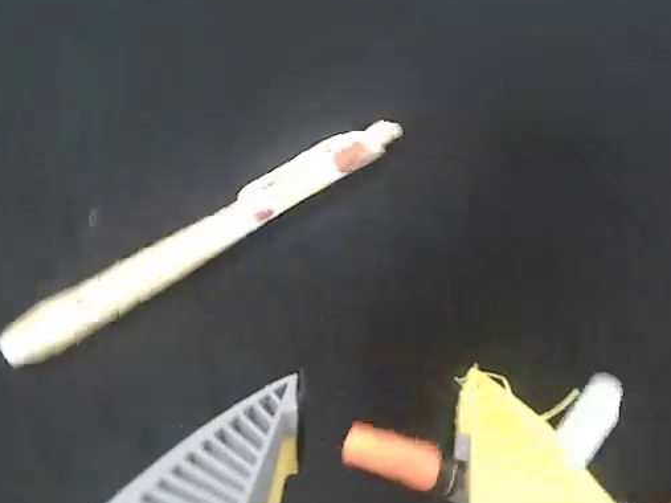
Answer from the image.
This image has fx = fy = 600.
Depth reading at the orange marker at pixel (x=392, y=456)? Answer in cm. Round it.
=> Roughly 19 cm
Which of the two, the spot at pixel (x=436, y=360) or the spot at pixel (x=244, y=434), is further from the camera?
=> The spot at pixel (x=436, y=360)
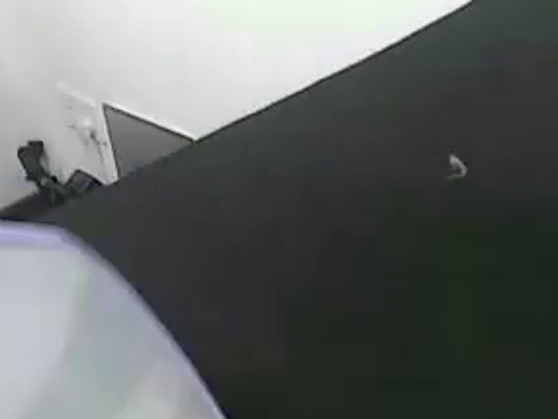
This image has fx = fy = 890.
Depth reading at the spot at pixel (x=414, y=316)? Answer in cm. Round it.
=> Roughly 40 cm
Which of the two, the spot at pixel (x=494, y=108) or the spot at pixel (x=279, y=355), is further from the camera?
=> The spot at pixel (x=494, y=108)
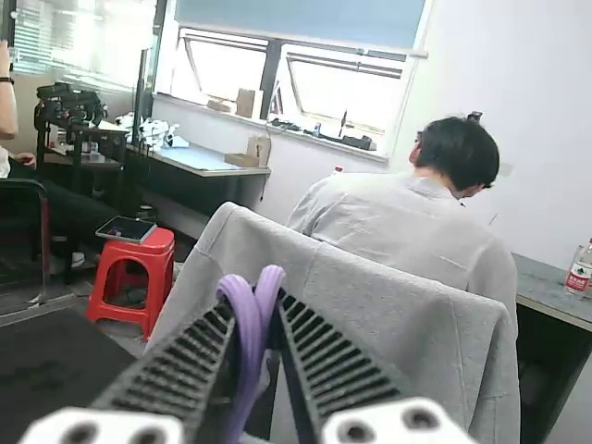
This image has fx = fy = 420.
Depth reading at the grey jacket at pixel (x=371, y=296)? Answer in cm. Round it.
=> Roughly 57 cm
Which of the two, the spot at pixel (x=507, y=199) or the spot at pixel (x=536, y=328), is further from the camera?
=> The spot at pixel (x=507, y=199)
